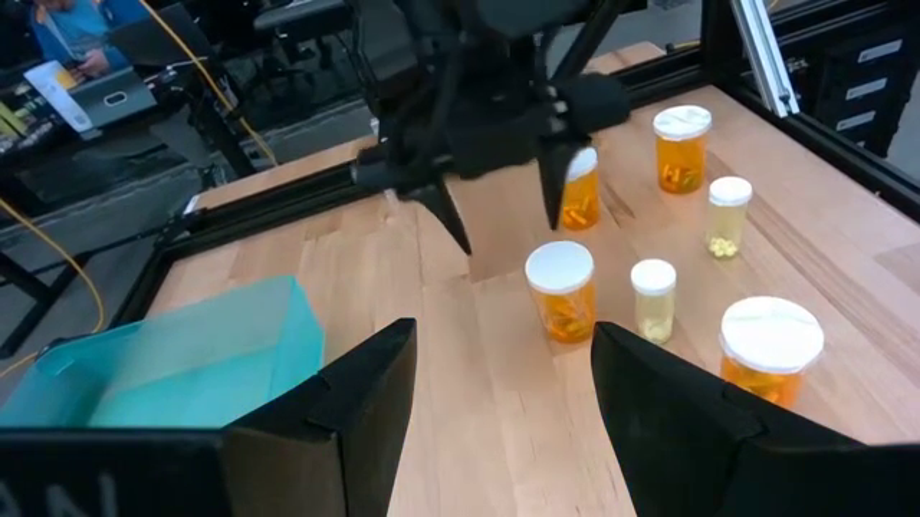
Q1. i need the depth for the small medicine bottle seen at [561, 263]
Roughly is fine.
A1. 32cm from the camera.

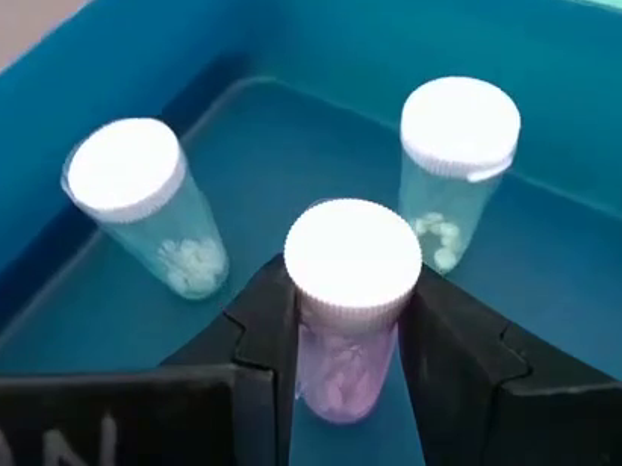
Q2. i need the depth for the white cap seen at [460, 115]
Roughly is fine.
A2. 11cm from the camera.

